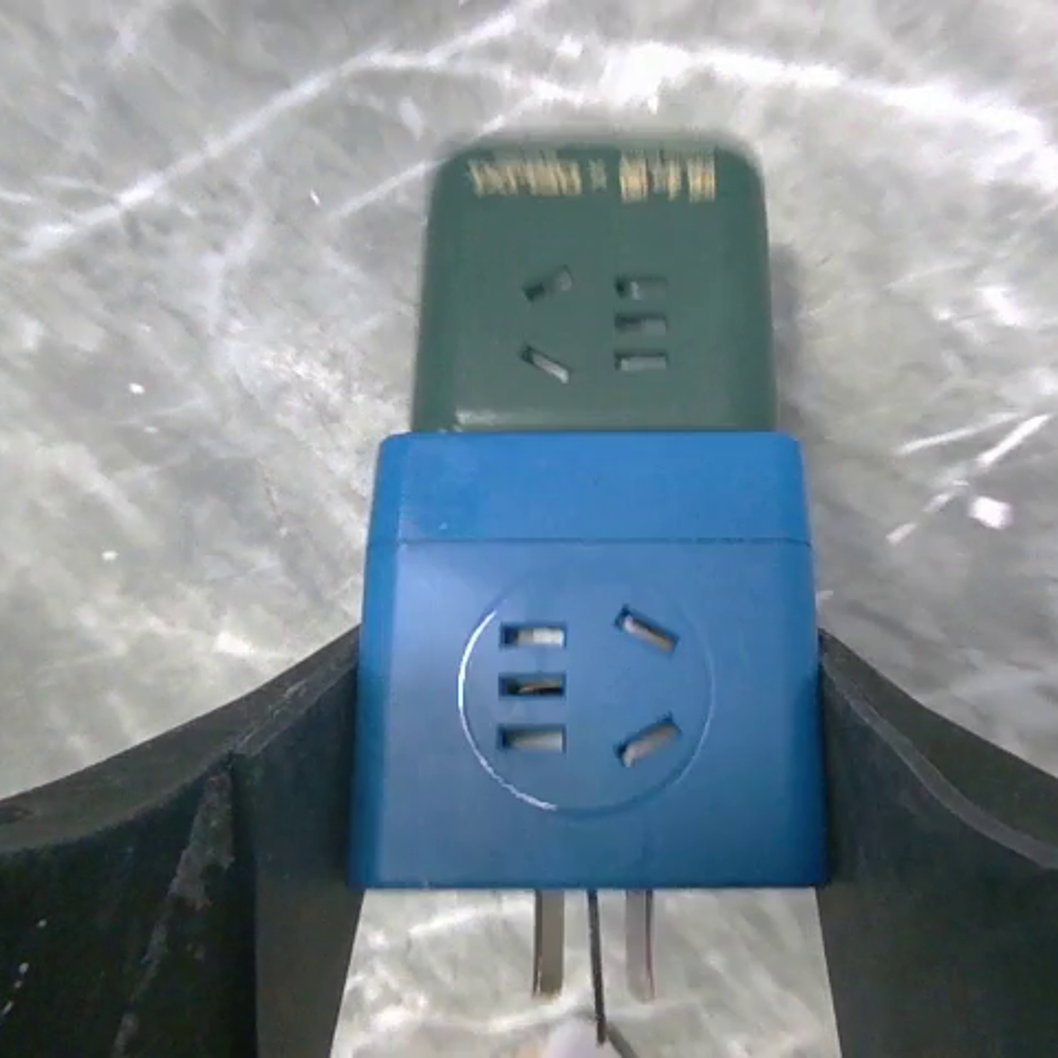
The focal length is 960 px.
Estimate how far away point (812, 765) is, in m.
0.117
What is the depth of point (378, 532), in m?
0.126
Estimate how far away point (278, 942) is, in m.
0.098
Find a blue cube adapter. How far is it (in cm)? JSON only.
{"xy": [589, 726], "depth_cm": 11.6}
